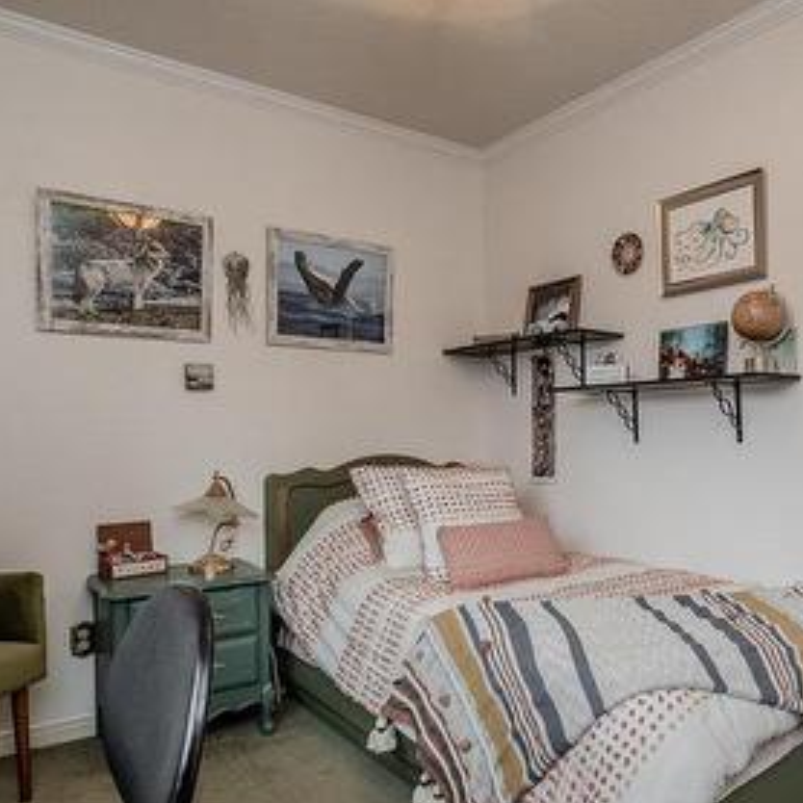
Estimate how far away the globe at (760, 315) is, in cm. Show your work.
Opposite edges: (729, 321), (790, 321)
Physical size ≈ 20.0 cm
Apparent size = 790 − 729 = 61 px
Focal length ≈ 720 px
Distance from the camera = focal length × physical size / apparent size = 720 × 20.0 / 61 = 236.1 cm
